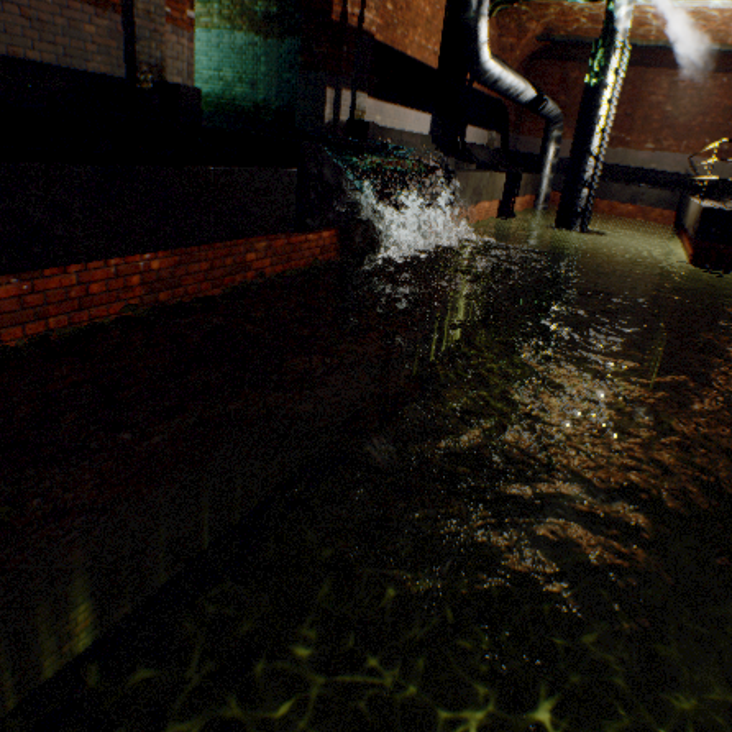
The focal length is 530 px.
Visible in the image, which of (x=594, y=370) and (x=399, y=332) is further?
(x=594, y=370)

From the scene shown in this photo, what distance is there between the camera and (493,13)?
43.8 feet

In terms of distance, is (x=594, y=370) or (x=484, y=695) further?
(x=594, y=370)

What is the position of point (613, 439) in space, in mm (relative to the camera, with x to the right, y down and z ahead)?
(5311, 1532, 10925)

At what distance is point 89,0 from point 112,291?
12.0 feet

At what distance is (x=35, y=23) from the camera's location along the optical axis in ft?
17.2

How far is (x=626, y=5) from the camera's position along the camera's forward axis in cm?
1085

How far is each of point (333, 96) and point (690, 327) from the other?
8825mm

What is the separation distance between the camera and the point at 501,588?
24.7 ft

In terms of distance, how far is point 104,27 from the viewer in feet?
19.0

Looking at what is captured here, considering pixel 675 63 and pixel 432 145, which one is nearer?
pixel 432 145

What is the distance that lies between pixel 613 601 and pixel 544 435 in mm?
3989

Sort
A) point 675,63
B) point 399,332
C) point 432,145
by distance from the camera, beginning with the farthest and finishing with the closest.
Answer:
point 675,63, point 432,145, point 399,332

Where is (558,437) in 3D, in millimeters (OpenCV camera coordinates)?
(4141, 1486, 10992)

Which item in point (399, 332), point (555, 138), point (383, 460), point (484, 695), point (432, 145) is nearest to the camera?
point (484, 695)

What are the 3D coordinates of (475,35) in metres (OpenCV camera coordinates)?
(1.86, -5.62, 8.31)

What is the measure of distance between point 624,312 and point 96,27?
19152 millimetres

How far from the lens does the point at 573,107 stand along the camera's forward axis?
20.7m

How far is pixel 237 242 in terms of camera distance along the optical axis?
534cm

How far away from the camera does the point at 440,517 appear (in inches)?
332

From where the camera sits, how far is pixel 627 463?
10.3 m

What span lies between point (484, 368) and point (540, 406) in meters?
1.74

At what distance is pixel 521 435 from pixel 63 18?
9.87 metres
